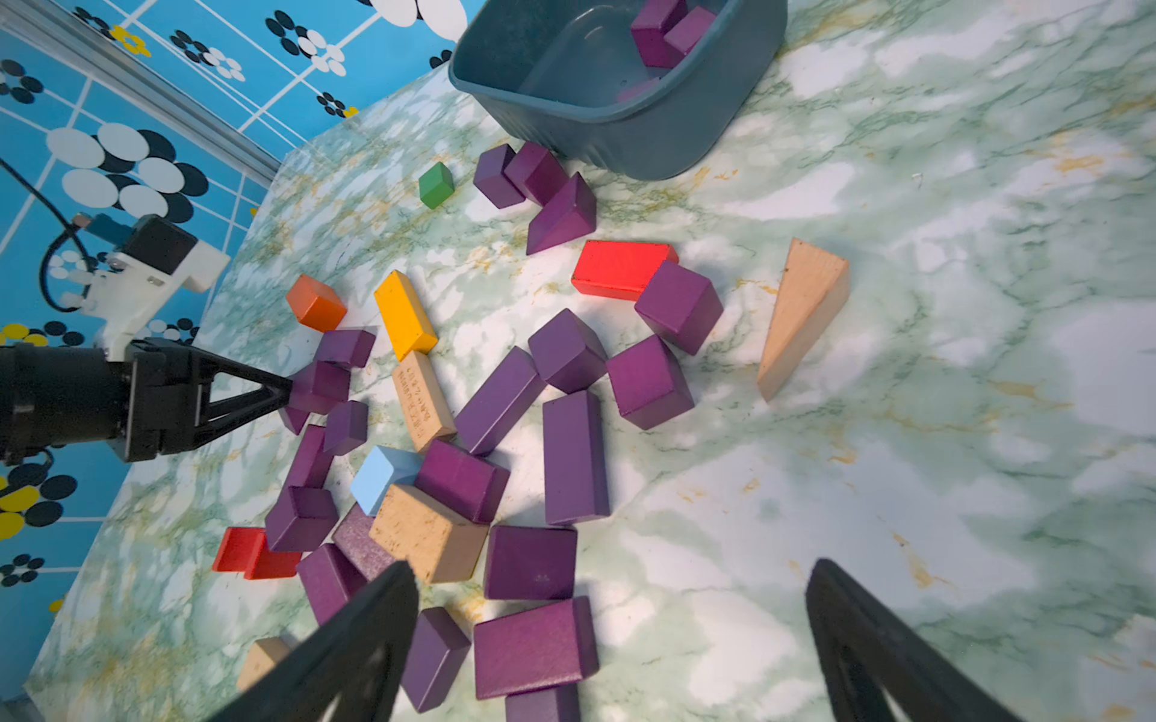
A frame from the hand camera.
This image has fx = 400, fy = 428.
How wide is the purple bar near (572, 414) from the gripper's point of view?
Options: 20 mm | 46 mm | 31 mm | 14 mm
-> 31 mm
